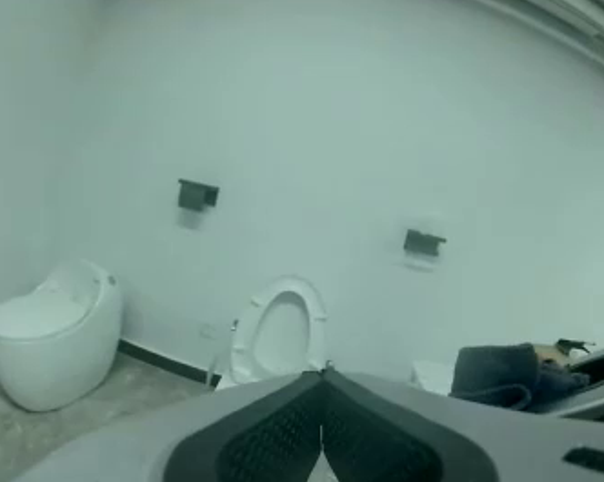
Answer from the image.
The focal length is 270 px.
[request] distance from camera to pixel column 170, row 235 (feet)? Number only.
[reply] 4.5
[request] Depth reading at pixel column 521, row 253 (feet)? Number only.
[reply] 4.1
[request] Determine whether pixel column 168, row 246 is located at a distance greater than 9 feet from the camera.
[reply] nope
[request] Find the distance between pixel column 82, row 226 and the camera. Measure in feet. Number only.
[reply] 4.7
